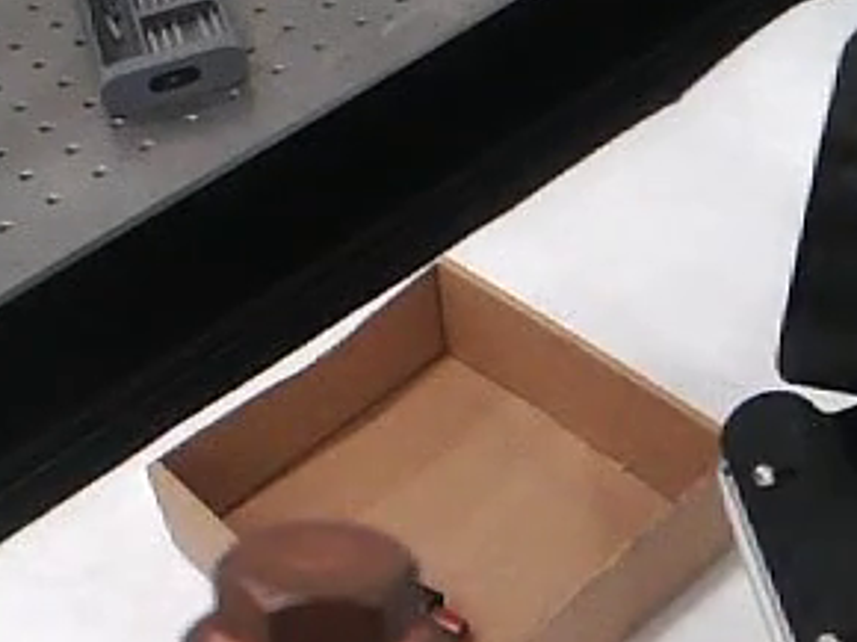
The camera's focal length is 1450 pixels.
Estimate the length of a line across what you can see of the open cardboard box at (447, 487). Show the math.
Physical size: about 15.9 cm
Endpoints: (277, 385), (657, 614)
Size in the image = sqrt((657 - 277)^2 + (614 - 385)^2) = 444 px
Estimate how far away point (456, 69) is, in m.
0.676
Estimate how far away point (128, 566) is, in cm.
55.3
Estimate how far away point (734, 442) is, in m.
0.326
